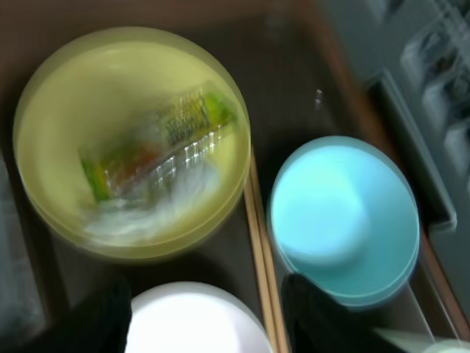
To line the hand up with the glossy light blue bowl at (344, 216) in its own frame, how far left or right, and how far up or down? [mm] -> Move 125 mm right and 82 mm down.
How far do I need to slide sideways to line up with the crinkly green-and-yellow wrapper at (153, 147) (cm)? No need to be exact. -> 4 cm left, more or less.
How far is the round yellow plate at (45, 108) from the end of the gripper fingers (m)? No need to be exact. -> Distance is 0.22 m.
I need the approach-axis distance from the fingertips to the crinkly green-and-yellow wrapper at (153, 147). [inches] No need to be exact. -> The crinkly green-and-yellow wrapper at (153, 147): 7 in.
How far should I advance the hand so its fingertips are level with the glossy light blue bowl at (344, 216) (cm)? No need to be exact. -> 17 cm along the approach axis.
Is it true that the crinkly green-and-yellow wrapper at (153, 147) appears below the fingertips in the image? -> No.
